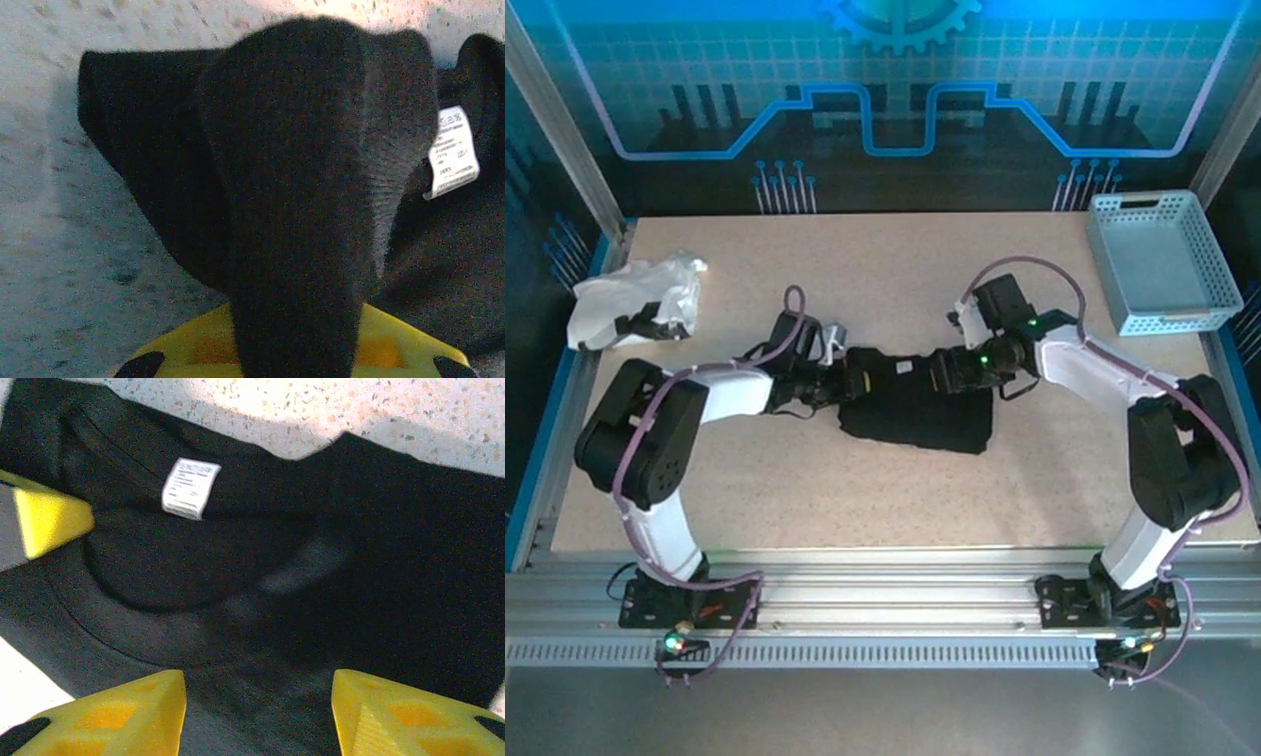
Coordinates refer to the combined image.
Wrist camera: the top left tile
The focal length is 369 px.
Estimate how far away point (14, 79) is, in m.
0.077
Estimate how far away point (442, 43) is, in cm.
19.3
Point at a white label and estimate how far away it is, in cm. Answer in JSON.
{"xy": [453, 152], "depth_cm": 12.4}
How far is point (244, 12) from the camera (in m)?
0.113
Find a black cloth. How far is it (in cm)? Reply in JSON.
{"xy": [302, 189], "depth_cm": 5.0}
